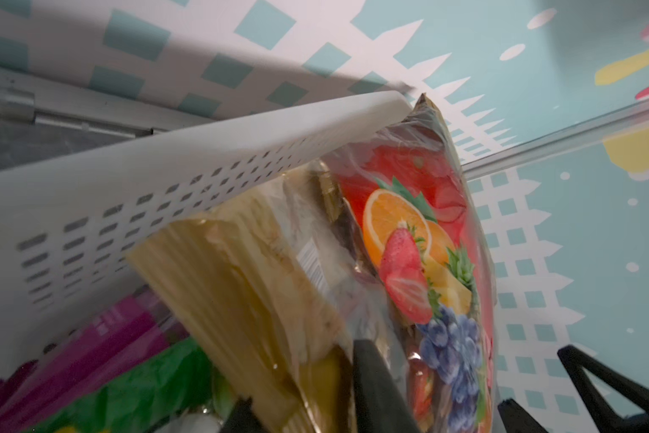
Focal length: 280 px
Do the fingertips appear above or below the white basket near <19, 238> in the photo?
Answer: below
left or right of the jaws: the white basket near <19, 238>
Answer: left
